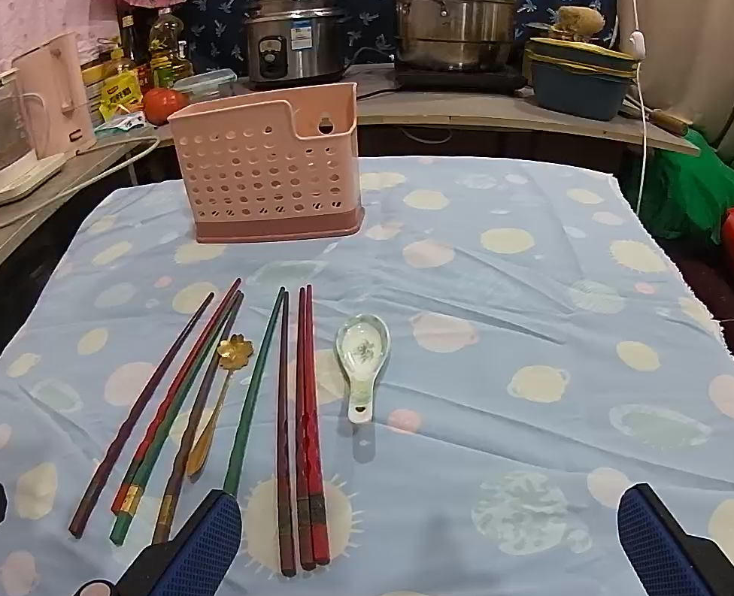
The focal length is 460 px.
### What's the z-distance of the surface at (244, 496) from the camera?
About 9.4 inches.

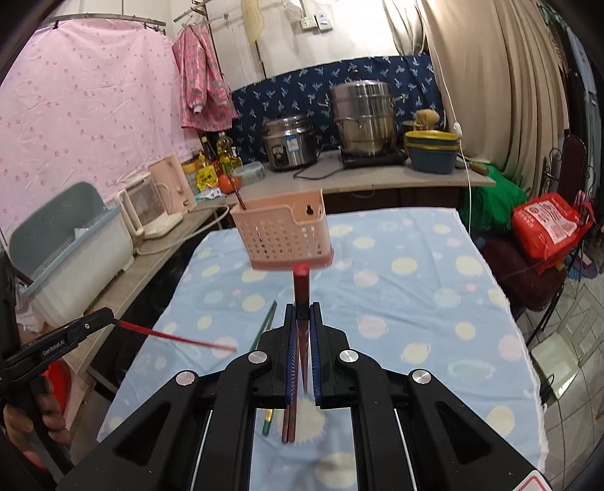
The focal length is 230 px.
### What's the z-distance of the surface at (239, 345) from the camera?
About 13.9 inches.

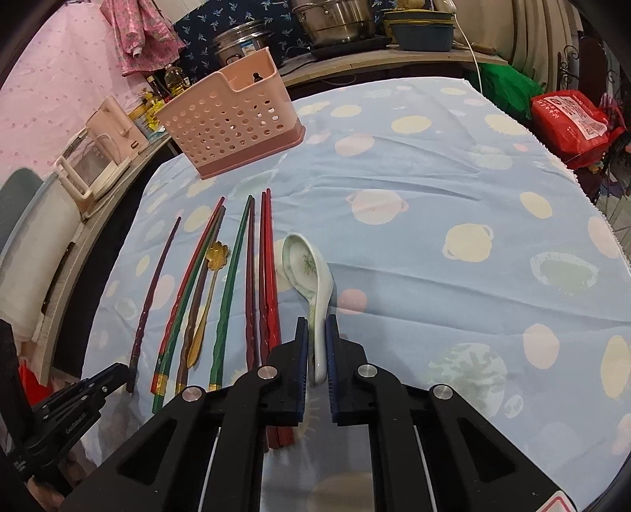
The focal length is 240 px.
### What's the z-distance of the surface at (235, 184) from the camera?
About 11.6 inches.

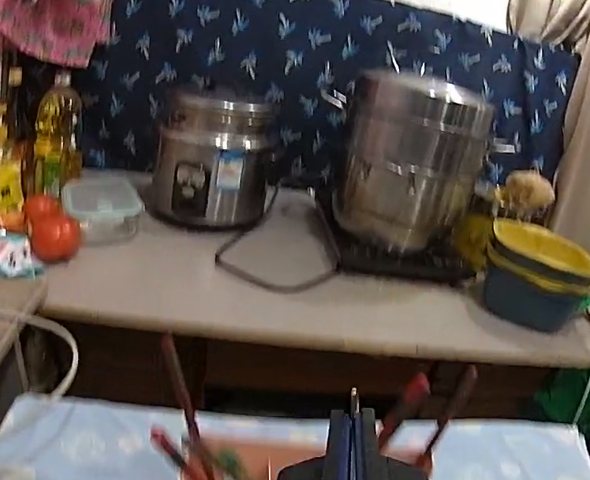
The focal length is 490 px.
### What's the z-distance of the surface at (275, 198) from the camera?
About 47.6 inches.

